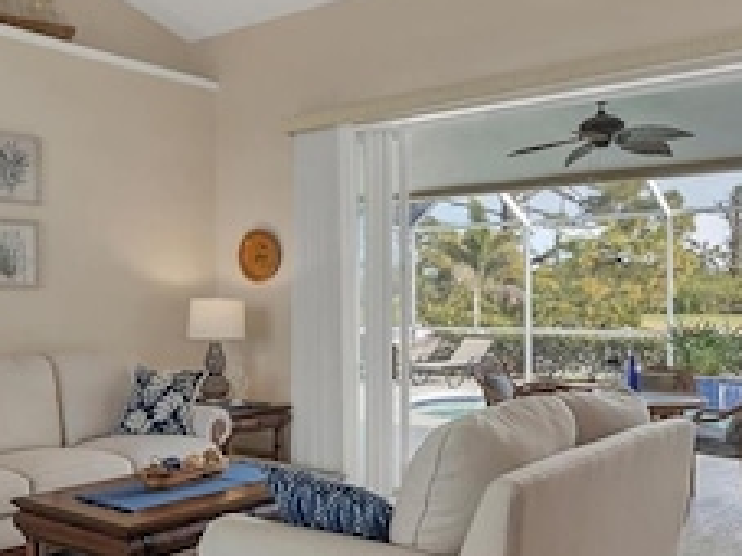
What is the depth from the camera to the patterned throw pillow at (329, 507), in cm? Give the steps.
Edges: (268, 486), (392, 514)
True size parallel to the image plane: about 33.3 cm
Size in the image = sqrt((392 - 268)^2 + (514 - 486)^2) = 127 px
Focal length: about 950 px
Depth = focal length * true size / size in the image = 950 * 33.3 / 127 = 249.1 cm
